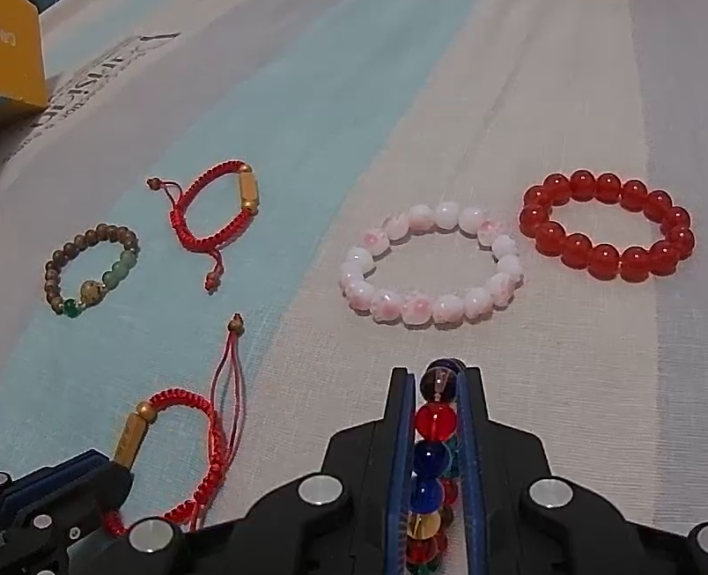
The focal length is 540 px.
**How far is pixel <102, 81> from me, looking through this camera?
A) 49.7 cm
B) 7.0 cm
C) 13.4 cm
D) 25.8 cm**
A

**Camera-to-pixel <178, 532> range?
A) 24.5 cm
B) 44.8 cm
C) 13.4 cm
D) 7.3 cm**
D

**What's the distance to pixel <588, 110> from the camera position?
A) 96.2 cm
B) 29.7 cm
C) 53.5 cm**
B

